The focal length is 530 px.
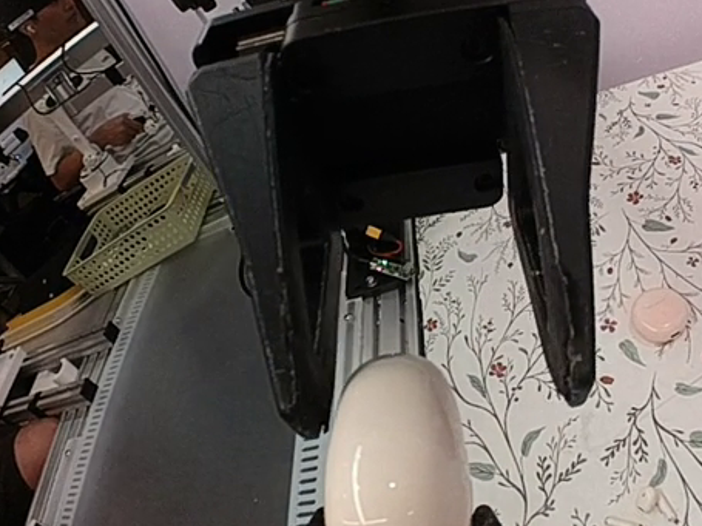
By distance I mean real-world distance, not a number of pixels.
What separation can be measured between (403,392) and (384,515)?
0.075ft

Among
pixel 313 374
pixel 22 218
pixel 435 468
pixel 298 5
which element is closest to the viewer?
pixel 435 468

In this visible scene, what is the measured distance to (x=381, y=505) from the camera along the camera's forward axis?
0.068 metres

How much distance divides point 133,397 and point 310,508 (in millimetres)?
353

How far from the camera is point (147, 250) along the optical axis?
885 millimetres

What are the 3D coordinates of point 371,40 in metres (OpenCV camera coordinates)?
(0.004, -0.049, 0.109)

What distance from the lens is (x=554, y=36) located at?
0.308 feet

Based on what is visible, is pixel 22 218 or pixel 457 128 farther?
pixel 22 218

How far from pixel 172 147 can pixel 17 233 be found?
9.381ft

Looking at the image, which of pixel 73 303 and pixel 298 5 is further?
pixel 73 303

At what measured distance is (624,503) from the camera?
30.4 cm

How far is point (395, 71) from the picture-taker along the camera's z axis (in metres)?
0.115

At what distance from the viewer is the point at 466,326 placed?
48.6 cm

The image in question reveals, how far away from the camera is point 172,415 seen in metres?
0.595

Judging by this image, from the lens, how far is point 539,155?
0.088 metres

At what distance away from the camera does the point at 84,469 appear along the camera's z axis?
0.604 m

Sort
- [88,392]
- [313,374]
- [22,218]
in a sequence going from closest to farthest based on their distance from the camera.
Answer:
[313,374], [88,392], [22,218]

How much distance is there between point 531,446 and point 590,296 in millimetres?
335

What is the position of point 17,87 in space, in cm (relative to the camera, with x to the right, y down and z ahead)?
(-57.6, -29.5, 74.6)

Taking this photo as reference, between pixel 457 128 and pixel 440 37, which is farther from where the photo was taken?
pixel 457 128

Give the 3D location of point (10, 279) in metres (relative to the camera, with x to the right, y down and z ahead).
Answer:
(-2.143, 0.108, 2.835)

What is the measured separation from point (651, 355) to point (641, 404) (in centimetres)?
4.6

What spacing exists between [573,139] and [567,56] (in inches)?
0.76
